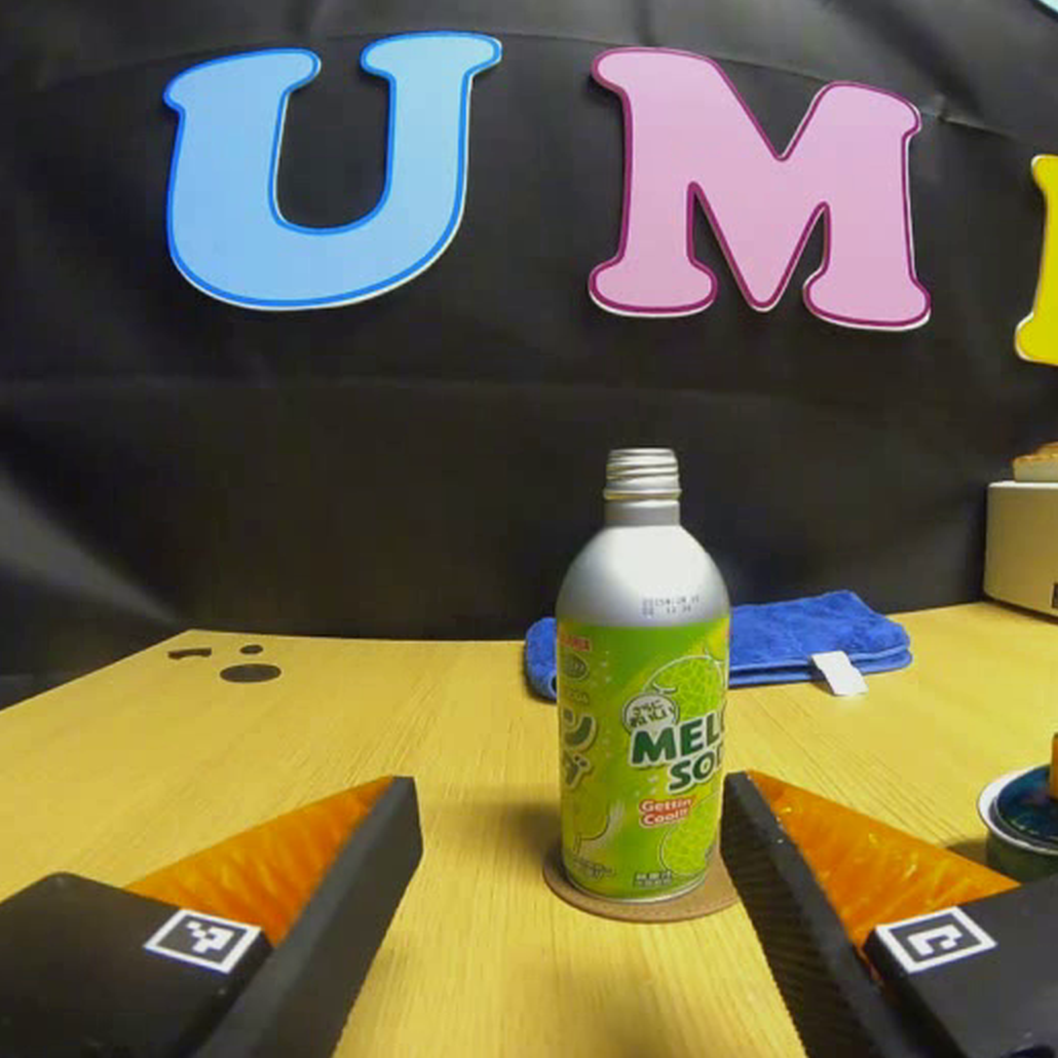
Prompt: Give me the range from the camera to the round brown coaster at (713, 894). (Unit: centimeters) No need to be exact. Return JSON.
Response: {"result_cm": 21}

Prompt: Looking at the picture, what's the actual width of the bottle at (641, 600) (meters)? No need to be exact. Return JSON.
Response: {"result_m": 0.06}

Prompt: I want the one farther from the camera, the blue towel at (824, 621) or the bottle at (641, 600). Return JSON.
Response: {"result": "blue towel"}

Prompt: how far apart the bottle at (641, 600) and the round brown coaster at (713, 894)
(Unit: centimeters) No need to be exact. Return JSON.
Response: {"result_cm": 15}

